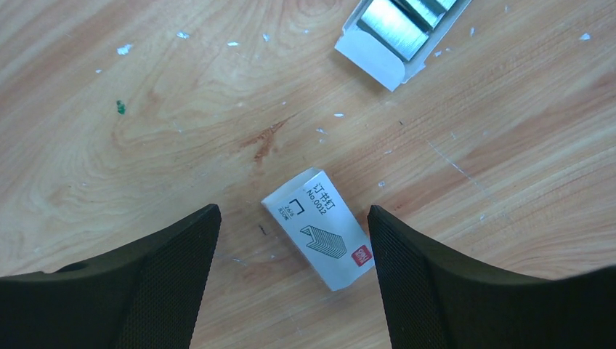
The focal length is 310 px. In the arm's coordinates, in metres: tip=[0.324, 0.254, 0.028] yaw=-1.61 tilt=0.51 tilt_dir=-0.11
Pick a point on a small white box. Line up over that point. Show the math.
Small white box: pixel (306, 206)
Going straight down, the gripper lands at: (292, 213)
Gap right in the picture ≈ 0.007 m
Gap up in the picture ≈ 0.009 m
Picture right, in the arm's axes = (cos(yaw), sin(yaw)) = (cos(-1.61), sin(-1.61)) = (-0.039, -0.999)
Picture up, in the arm's axes = (-sin(yaw), cos(yaw)) = (0.999, -0.039)
Move = gap right × picture right + gap up × picture up = 0.007 × (-0.039, -0.999) + 0.009 × (0.999, -0.039) = (0.009, -0.007) m
New position = tip + move = (0.324, 0.254) + (0.009, -0.007) = (0.333, 0.247) m
Length of the move = √(0.009² + (-0.007)²) = 0.011 m
Lined up before the move (within 0.02 m)? 0.011 < 0.02, so yes
